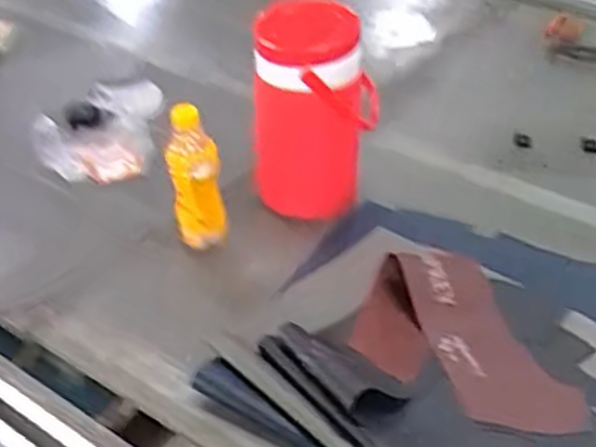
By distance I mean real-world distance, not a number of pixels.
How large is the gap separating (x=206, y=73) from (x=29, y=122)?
1.101ft

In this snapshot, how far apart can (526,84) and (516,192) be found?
35.1 centimetres

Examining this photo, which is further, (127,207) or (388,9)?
(388,9)

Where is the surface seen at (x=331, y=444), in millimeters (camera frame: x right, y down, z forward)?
(31, 204, 798)

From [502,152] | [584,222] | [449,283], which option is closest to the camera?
[449,283]

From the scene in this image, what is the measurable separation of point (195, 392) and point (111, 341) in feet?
0.385

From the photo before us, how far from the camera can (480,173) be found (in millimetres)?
1183

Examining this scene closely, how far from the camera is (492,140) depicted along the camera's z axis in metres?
1.313

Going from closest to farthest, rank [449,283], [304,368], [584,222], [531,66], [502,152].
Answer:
[304,368]
[449,283]
[584,222]
[502,152]
[531,66]

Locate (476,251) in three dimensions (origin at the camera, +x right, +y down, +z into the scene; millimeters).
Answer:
(217, 34, 1046)

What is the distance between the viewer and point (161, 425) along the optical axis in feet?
2.808

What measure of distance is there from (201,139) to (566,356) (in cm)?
46.6

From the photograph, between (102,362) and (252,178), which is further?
(252,178)

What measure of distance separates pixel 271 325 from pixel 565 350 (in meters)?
0.313

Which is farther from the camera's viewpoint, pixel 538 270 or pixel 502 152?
pixel 502 152

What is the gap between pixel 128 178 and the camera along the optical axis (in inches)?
47.01

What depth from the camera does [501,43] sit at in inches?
60.04

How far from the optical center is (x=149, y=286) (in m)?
1.005

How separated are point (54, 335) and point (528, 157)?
71.6 centimetres

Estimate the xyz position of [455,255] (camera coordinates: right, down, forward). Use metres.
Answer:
(0.189, 0.038, 1.033)

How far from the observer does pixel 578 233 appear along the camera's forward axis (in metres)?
1.095

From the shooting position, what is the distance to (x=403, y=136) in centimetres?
125.9

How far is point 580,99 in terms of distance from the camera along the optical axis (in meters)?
1.355
